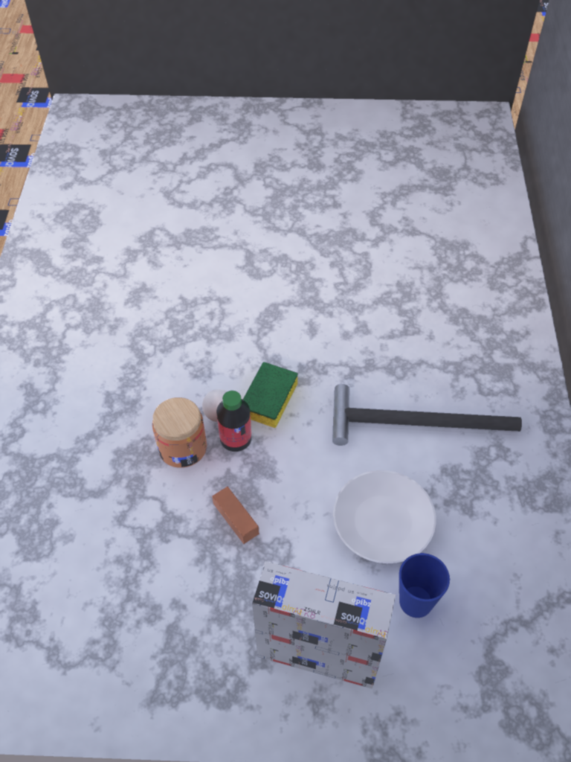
- Which is farther away in this picture, the hammer at [410, 418] or the box at [321, 623]?
- The hammer.
- depth from camera for the block at [236, 515]
- 1.28m.
- Tell me: pixel [368, 403] or pixel [569, 587], which is nearer the camera?
- Pixel [569, 587] is closer.
- distance camera the sponge at [270, 394]
- It's 1.41m away.
